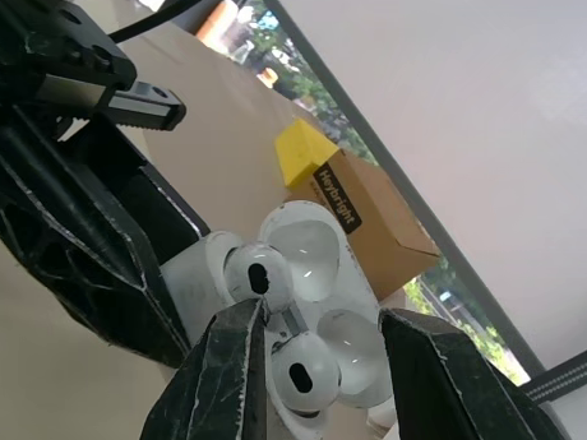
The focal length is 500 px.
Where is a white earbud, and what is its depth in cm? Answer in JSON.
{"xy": [257, 269], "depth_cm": 11.8}
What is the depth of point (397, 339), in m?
0.089
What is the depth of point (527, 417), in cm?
6.4
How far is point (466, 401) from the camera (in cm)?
6.6
